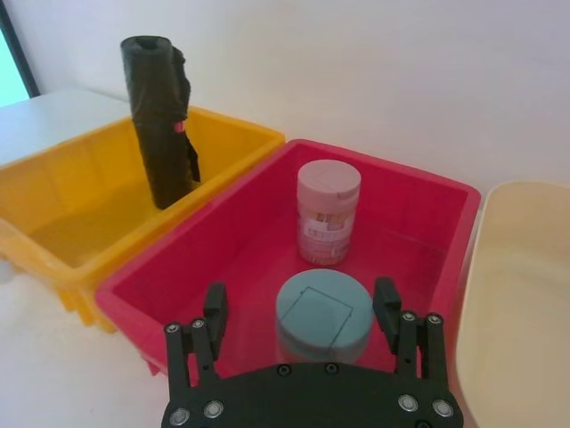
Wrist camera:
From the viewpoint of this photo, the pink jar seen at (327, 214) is 27.1 cm away.
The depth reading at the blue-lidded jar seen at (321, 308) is 17.5 cm.
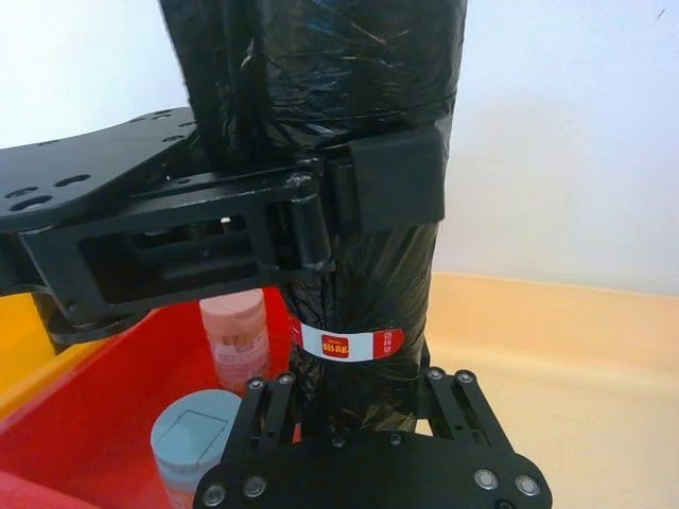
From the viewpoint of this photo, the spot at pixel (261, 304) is 33.0 cm away.
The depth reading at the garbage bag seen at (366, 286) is 10.4 cm.
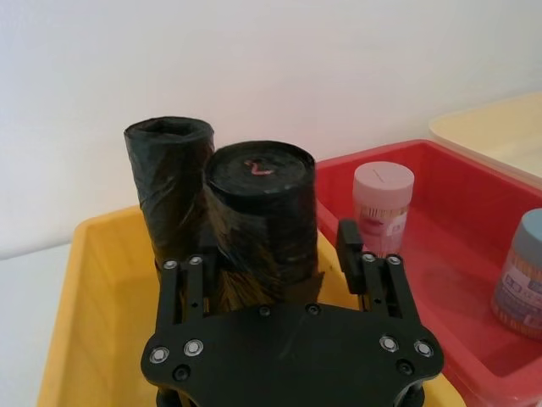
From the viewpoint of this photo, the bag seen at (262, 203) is 12.8 cm away.
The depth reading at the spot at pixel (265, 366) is 9.8 cm.
